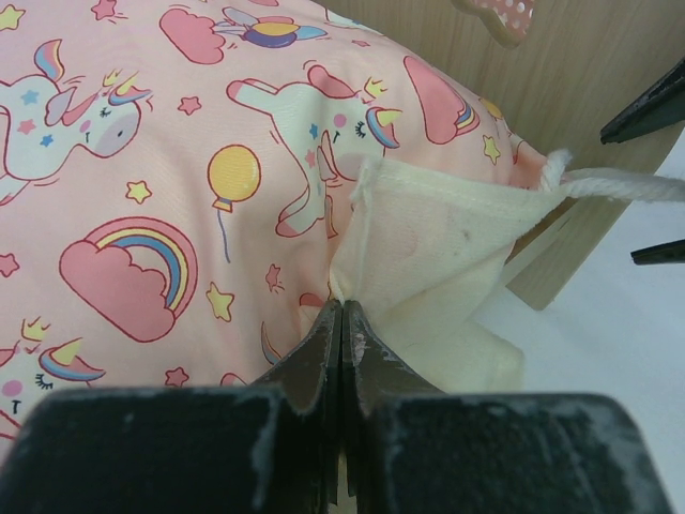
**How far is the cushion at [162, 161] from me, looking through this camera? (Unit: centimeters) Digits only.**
11.4

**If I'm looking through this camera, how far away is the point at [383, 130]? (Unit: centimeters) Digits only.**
13.5

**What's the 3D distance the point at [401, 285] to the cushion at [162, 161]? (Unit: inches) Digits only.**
3.3

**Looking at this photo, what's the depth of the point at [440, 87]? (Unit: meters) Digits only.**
0.142

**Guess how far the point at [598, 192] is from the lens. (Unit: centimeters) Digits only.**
13.3

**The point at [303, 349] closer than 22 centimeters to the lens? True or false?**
true

